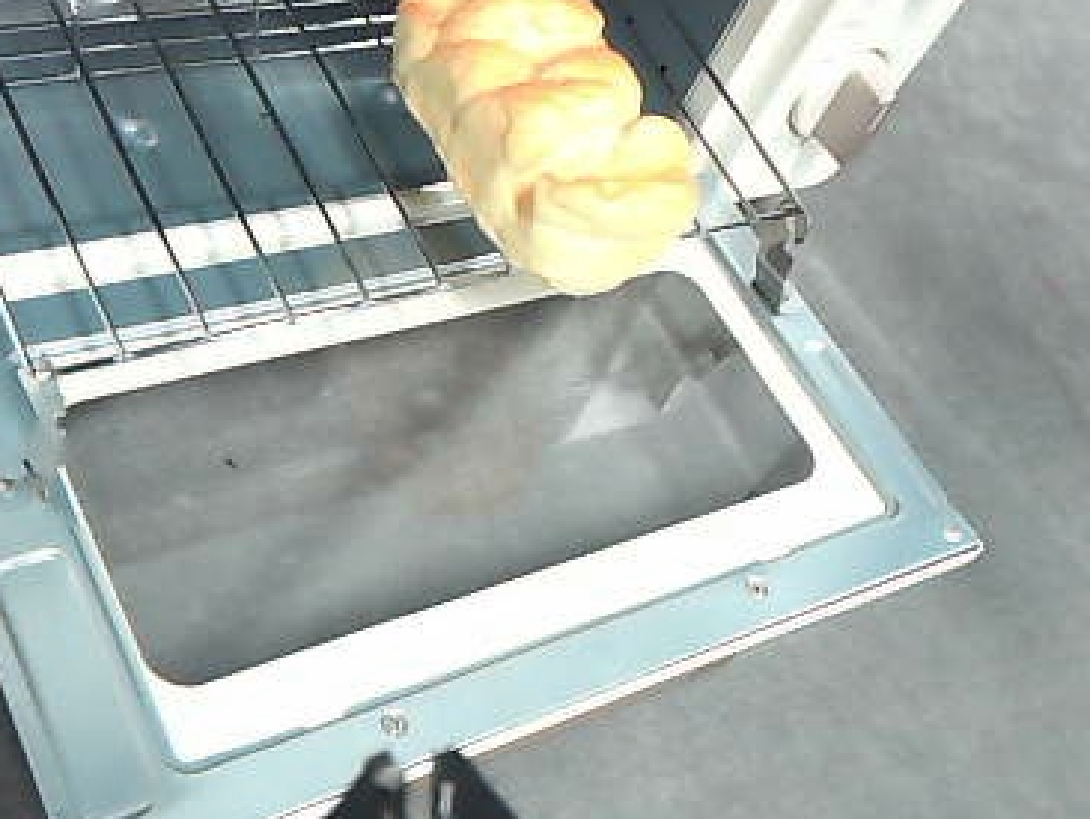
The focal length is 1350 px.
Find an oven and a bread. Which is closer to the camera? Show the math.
Oven: pixel (311, 495), depth ≈ 41.2 cm
Bread: pixel (582, 183), depth ≈ 35.0 cm
Depths: 35.0 < 41.2
Answer: bread
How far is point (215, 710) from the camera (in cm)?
32.2
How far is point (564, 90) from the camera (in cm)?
35.5
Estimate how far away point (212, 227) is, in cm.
40.6
